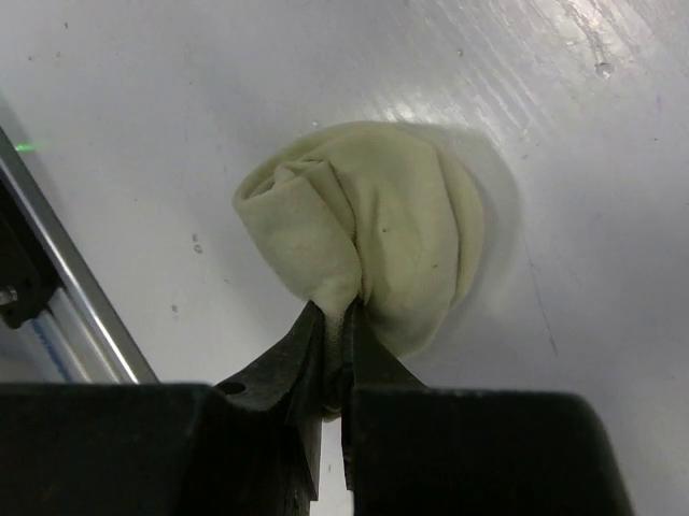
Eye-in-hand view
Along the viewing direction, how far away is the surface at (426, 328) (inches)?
5.4 inches
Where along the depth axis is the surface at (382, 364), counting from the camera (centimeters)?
8.7 centimeters
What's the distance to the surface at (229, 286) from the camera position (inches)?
7.3 inches
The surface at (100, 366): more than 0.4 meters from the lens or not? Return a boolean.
false
